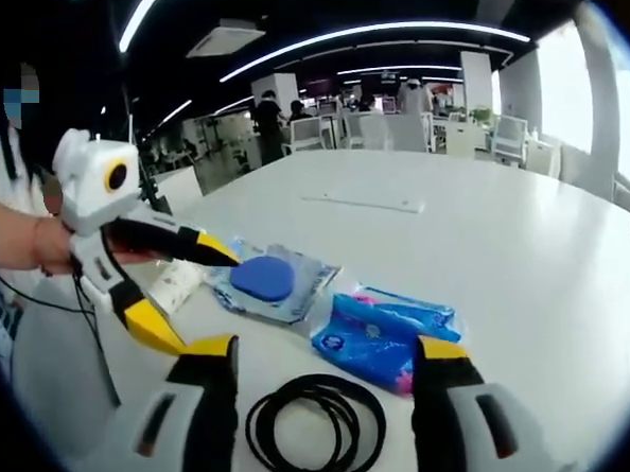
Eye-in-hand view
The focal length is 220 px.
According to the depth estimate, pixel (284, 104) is 507 cm from the camera.
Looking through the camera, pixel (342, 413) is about 14 cm away.
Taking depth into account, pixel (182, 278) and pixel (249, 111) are 616 cm apart.
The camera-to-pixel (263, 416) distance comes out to 14 cm.
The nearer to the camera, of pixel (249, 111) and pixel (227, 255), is pixel (227, 255).
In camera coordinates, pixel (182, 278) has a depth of 28 cm.
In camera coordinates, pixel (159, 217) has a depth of 18 cm.
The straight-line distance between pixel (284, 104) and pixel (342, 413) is 616 cm.
